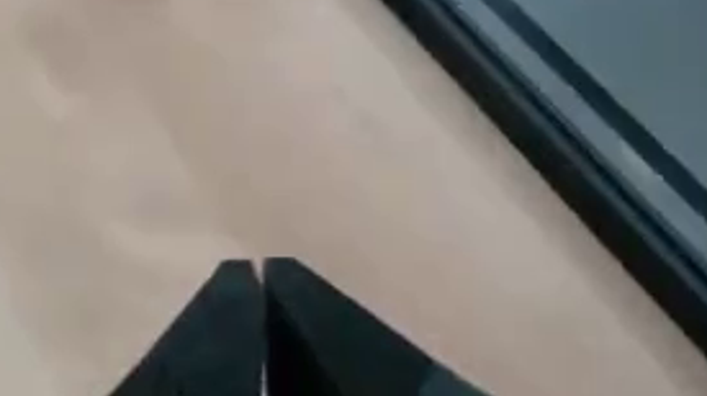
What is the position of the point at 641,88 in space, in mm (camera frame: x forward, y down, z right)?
(1942, -239, 599)

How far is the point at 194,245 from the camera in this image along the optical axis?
0.344 meters

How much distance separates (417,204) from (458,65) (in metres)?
0.094

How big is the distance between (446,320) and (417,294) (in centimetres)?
1.5

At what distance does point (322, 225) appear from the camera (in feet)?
1.223

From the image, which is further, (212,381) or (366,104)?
(366,104)

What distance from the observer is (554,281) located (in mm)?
396

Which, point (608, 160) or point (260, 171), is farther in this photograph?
point (608, 160)

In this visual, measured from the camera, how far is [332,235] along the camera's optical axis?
0.371 m

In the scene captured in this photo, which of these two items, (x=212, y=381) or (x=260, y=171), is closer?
(x=212, y=381)

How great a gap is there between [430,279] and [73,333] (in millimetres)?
154

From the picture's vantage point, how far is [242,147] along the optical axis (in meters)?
0.383

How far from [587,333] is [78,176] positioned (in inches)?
8.93

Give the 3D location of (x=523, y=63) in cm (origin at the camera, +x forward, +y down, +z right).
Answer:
(47.0, -7.3, 8.7)

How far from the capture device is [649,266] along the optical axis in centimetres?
40.7

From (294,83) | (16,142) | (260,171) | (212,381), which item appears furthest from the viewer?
(294,83)

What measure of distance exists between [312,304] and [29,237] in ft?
0.851

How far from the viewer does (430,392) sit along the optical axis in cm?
7.3

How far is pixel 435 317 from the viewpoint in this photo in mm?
363

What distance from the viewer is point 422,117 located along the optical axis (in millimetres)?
432

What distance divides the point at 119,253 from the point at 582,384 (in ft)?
0.639

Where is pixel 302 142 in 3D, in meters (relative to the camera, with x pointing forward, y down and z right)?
(0.396, -0.026, -0.025)

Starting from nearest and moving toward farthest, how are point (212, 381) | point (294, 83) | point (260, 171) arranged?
point (212, 381), point (260, 171), point (294, 83)
